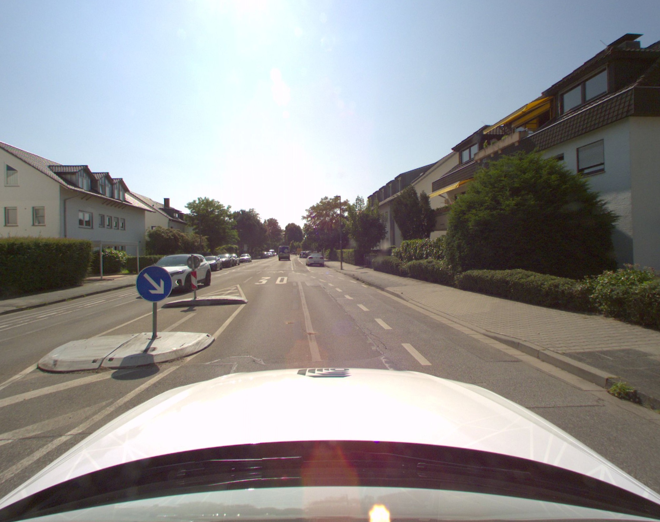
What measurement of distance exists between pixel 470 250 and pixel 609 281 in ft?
15.6

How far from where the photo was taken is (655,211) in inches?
433

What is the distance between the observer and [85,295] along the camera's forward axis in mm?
13773

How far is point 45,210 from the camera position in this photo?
927 inches

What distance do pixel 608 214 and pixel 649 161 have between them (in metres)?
2.47

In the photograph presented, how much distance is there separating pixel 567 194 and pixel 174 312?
12.2 m

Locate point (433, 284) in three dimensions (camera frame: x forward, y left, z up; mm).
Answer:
(13208, -4198, -944)

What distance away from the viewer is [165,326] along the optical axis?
275 inches

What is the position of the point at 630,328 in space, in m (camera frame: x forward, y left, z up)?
(5.72, -5.17, -1.13)

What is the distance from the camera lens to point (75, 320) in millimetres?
8391

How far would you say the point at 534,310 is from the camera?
7.54m

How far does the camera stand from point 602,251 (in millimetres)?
9839

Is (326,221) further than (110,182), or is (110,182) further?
(326,221)

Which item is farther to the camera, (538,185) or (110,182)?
(110,182)

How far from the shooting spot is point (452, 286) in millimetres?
12337

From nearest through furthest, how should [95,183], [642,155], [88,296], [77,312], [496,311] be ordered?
1. [496,311]
2. [77,312]
3. [642,155]
4. [88,296]
5. [95,183]

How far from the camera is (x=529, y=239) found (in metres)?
9.90

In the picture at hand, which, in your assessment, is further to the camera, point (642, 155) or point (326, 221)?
point (326, 221)

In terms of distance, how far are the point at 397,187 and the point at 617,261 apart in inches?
1027

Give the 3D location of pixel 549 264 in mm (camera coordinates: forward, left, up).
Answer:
(9712, -6500, -93)

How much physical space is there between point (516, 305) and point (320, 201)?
4560 centimetres

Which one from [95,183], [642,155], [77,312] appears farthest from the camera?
[95,183]

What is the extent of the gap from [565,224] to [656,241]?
4.15 meters
